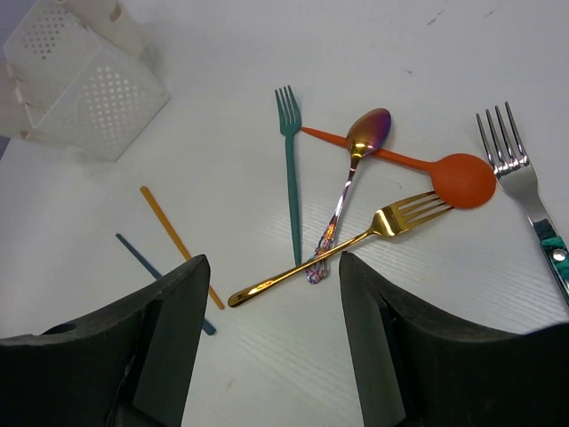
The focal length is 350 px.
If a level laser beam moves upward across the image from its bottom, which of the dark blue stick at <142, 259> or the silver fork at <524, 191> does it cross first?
the dark blue stick

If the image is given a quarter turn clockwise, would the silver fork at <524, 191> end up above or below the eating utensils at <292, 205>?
below

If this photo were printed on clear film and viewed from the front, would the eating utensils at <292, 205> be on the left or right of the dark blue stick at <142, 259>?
right

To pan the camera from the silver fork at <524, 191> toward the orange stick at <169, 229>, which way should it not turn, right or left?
right

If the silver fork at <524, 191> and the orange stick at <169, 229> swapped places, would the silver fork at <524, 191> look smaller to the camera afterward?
yes

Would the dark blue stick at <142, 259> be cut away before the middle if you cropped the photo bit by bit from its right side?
no

